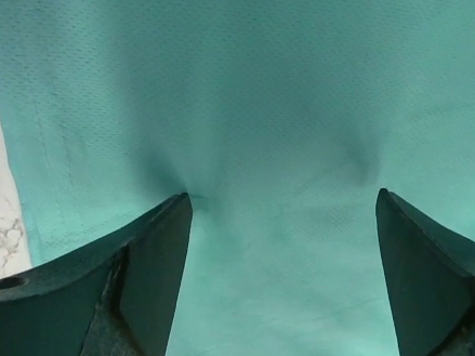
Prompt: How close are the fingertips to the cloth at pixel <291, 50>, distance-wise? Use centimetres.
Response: It's 5.4 centimetres.

